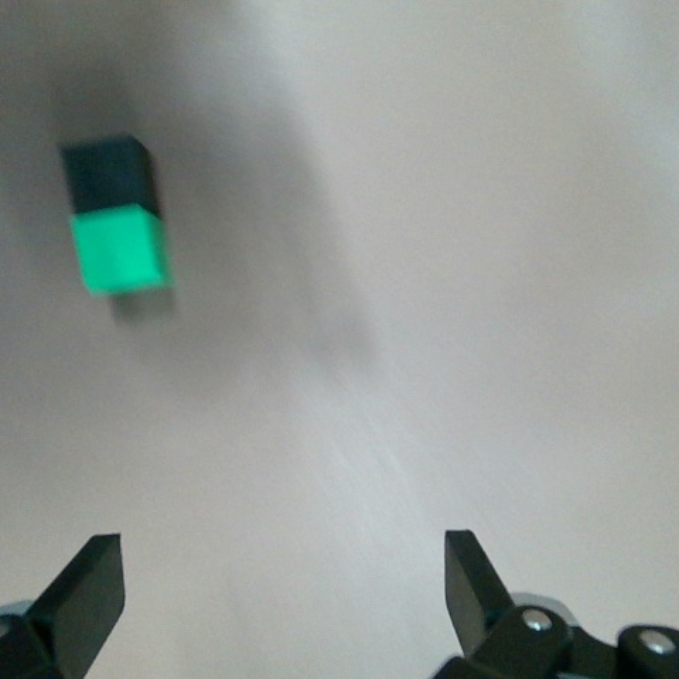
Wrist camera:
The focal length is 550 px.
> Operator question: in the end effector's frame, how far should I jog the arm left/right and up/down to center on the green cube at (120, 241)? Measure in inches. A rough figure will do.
3 in left; 4 in up
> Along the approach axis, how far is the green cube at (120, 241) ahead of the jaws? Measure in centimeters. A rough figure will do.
10 cm
